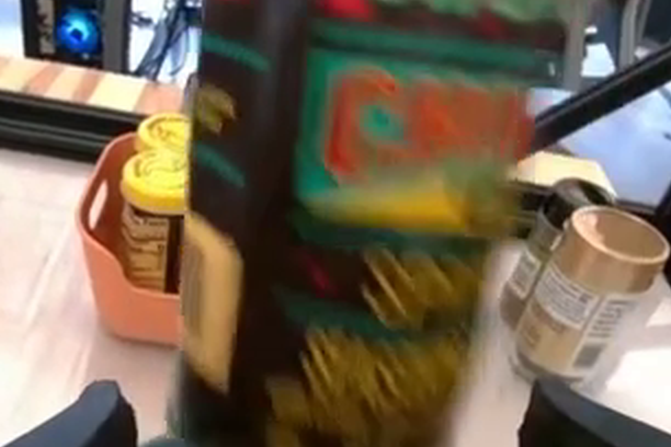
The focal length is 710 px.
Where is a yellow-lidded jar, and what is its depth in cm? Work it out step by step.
Pixel: (154, 169)
Edges: (146, 288), (156, 151)
Span in the image = √((156 - 146)² + (288 - 151)²) = 137 px
Physical span ≈ 8.0 cm
Depth = focal length · physical span / span in the image = 710 · 8.0 / 137 = 41.5 cm
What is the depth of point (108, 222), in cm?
43.6
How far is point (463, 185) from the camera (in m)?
0.09
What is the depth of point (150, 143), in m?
0.42
